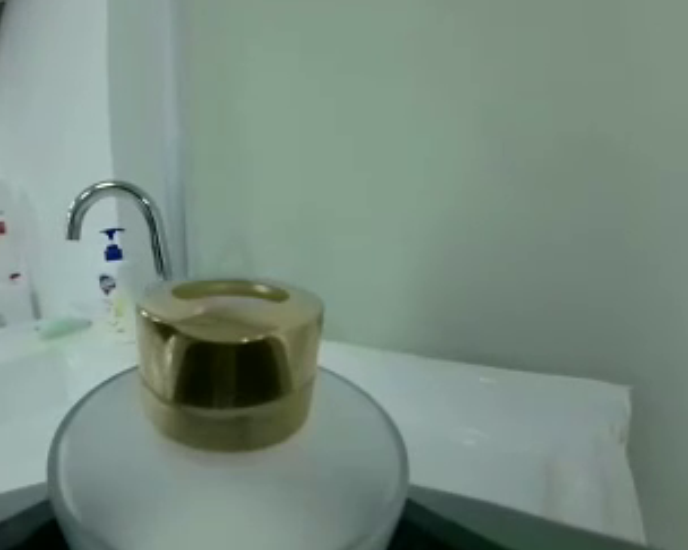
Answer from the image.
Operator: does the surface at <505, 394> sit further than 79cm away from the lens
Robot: No
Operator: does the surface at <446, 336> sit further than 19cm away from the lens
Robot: Yes
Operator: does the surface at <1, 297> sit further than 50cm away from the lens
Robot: Yes
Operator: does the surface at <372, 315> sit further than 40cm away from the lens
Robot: Yes
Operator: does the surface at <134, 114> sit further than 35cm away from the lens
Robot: Yes
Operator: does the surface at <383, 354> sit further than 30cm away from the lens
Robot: Yes
